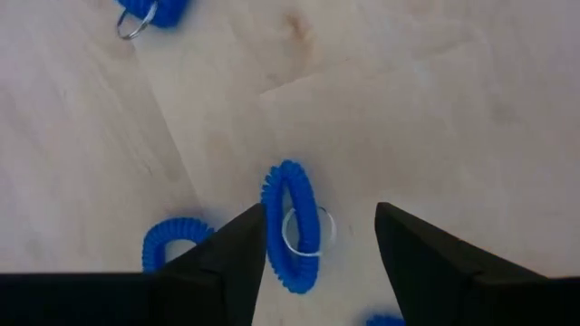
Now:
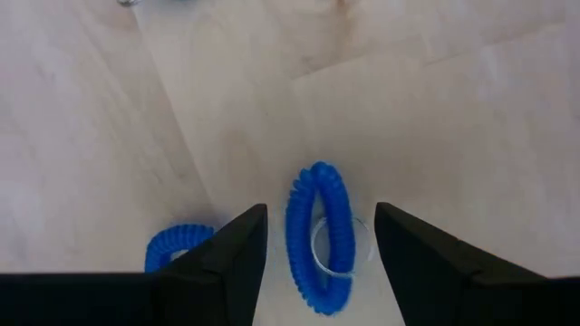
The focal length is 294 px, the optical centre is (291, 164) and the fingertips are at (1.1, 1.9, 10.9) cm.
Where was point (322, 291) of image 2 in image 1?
[295, 272]
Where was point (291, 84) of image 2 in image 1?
[260, 97]
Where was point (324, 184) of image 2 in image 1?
[291, 178]
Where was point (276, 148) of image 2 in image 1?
[250, 149]
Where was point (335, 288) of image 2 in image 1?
[306, 268]
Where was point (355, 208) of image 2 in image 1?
[318, 198]
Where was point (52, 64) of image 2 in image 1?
[63, 85]
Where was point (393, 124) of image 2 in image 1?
[345, 127]
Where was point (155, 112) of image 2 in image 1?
[149, 121]
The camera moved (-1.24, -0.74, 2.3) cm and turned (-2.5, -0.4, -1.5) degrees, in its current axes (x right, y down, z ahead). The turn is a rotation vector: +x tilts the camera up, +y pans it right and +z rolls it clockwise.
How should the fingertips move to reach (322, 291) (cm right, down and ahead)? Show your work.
Same point in image 1: (295, 272)
Lens distortion: small
Without the rotation = (295, 272) rotated by (2.5, 0.4, 1.5) degrees = (294, 258)
Disparity in y = 258 − 291 = -33 px
Pixels from centre = 258 − 164 = 94 px
Depth = (focal length × move down − pixels from centre × move ahead) ÷ disparity = (294 × (-0.74) − 94 × 2.3) ÷ (-33) = (-217.56 − 216.2) ÷ (-33) = -433.76 ÷ (-33) = 13.1 cm
Right of the camera = (x − centre x) × depth ÷ focal length = (322 − 291) × 13.1 ÷ 294 = 1.4 cm
Down from the camera = (y − centre y) × depth ÷ focal length = (291 − 164) × 13.1 ÷ 294 = 5.7 cm
From the fingertips = (right, down, depth) − fingertips = (1.4, 5.7, 13.1) − (1.1, 1.9, 10.9) = (0.3, 3.8, 2.2) cm
Between the fingers? no
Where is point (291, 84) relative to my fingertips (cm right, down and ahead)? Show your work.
Same point in image 1: (260, 97)
Lens distortion: small
Without the rotation = (260, 97) rotated by (2.5, 0.4, 1.5) degrees = (264, 83)
Disparity in x = 264 − 291 = -27 px
Pixels from centre = 264 − 291 = -27 px
Depth = (focal length × move right − pixels from centre × move ahead) ÷ disparity = (294 × (-1.24) − (-27) × 2.3) ÷ (-27) = (-364.56 − (-62.1)) ÷ (-27) = -302.46 ÷ (-27) = 11.2 cm
Right of the camera = (x − centre x) × depth ÷ focal length = (291 − 291) × 11.2 ÷ 294 = 0.0 cm
Down from the camera = (y − centre y) × depth ÷ focal length = (84 − 164) × 11.2 ÷ 294 = -3.0 cm
From the fingertips = (right, down, depth) − fingertips = (0.0, -3.0, 11.2) − (1.1, 1.9, 10.9) = (-1.1, -4.9, 0.3) cm
Between the fingers? no
